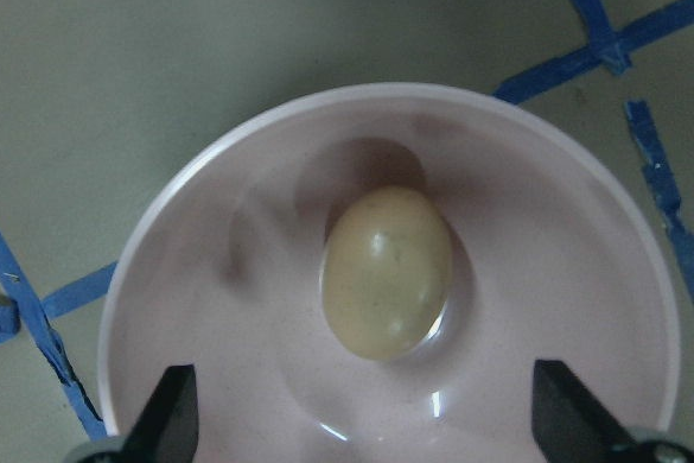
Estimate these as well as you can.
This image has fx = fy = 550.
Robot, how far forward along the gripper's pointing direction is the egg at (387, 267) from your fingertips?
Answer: About 14 millimeters, forward only.
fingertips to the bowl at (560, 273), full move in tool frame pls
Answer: It's 65 millimeters to the right, 26 millimeters up and 16 millimeters forward.
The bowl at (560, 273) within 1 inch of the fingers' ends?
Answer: No
